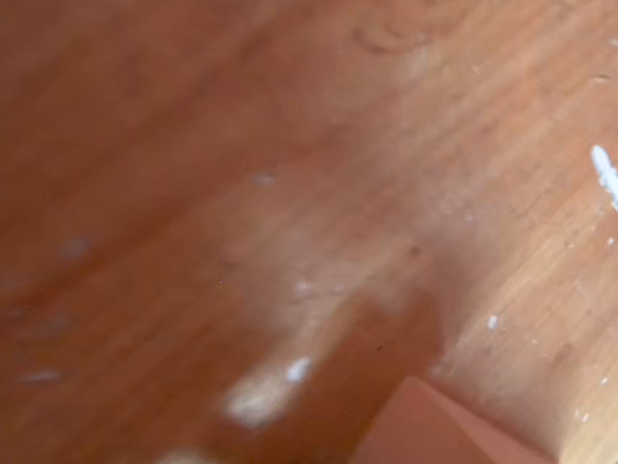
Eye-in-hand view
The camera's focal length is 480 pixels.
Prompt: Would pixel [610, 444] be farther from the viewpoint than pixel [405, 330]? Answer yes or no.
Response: yes

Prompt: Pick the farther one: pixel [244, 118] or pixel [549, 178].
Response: pixel [549, 178]

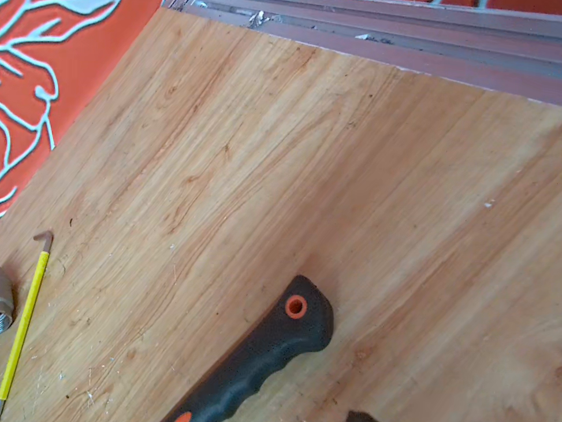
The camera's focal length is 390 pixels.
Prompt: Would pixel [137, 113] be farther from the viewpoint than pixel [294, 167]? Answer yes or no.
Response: yes

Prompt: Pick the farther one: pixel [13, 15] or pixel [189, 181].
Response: pixel [13, 15]

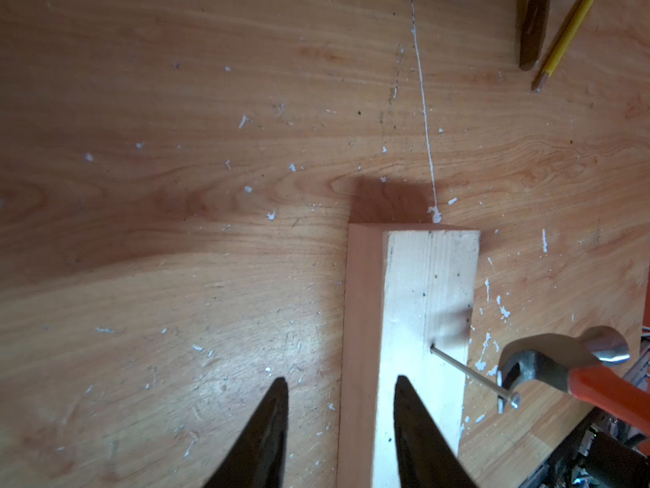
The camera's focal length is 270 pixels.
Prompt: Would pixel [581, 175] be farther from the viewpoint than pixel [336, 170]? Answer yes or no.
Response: yes

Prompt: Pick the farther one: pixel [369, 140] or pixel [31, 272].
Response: pixel [369, 140]

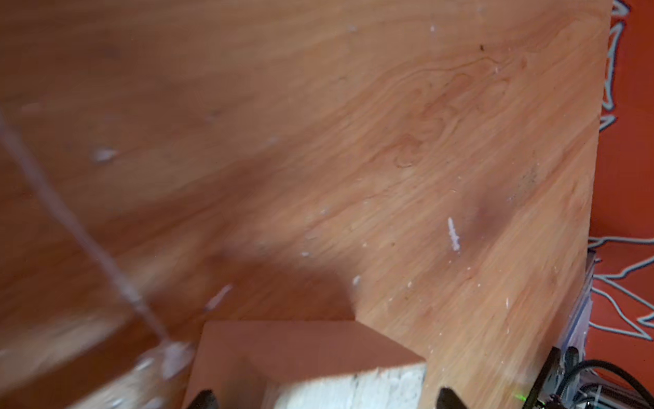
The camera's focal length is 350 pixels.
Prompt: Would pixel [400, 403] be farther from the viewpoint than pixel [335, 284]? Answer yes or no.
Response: no

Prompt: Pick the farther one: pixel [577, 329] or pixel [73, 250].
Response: pixel [577, 329]

